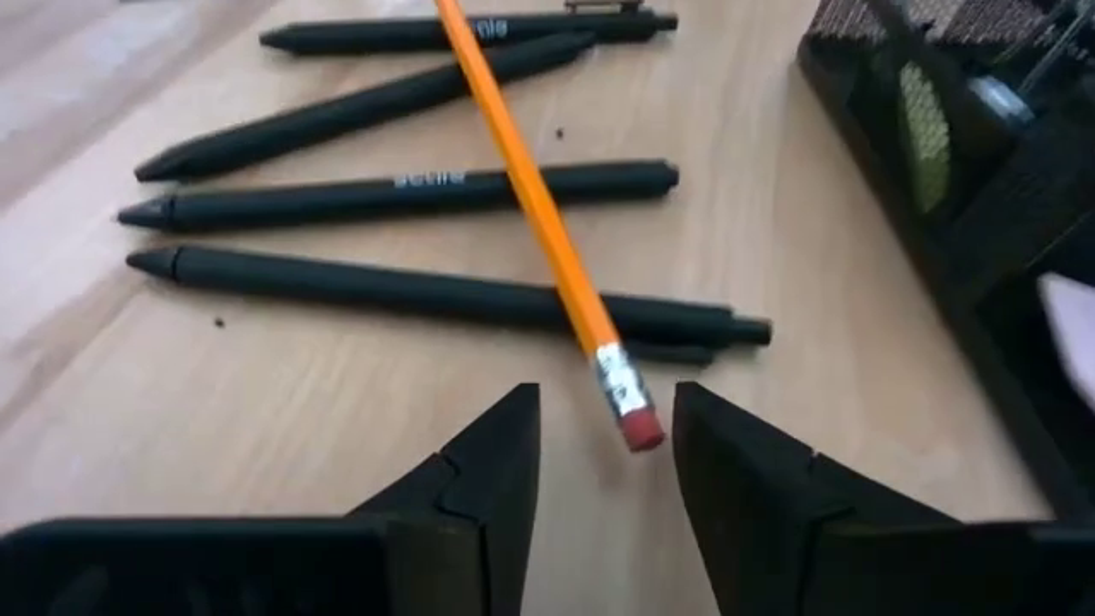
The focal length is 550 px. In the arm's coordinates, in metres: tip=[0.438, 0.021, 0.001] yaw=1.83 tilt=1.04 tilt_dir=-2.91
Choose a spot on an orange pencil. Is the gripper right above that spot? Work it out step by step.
Orange pencil: pixel (599, 339)
Spot straight below the gripper: (604, 405)
Error right in the picture: about -0.002 m
Error up in the picture: about 0.009 m
Picture right, in the arm's axes = (cos(yaw), sin(yaw)) = (cos(1.83), sin(1.83)) = (-0.256, 0.967)
Picture up, in the arm's axes = (-sin(yaw), cos(yaw)) = (-0.967, -0.256)
Move = error right * picture right + error up * picture up = -0.002 * (-0.256, 0.967) + 0.009 * (-0.967, -0.256) = (-0.008, -0.004) m
Target = tip + move = (0.438, 0.021) + (-0.008, -0.004) = (0.430, 0.017) m
Distance to move = sqrt((-0.008)^2 + (-0.004)^2) = 0.009 m
Lined up (within 0.02 m)? 0.009 < 0.02, so yes
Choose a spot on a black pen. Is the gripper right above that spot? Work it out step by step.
Black pen: pixel (218, 153)
Spot straight below the gripper: (604, 405)
Error right in the picture: about -0.100 m
Error up in the picture: about 0.069 m
Picture right, in the arm's axes = (cos(yaw), sin(yaw)) = (cos(1.83), sin(1.83)) = (-0.256, 0.967)
Picture up, in the arm's axes = (-sin(yaw), cos(yaw)) = (-0.967, -0.256)
Move = error right * picture right + error up * picture up = -0.100 * (-0.256, 0.967) + 0.069 * (-0.967, -0.256) = (-0.041, -0.114) m
Target = tip + move = (0.438, 0.021) + (-0.041, -0.114) = (0.397, -0.093) m
Distance to move = sqrt((-0.041)^2 + (-0.114)^2) = 0.121 m
Lined up (within 0.02 m)? 0.121 >= 0.02, so no
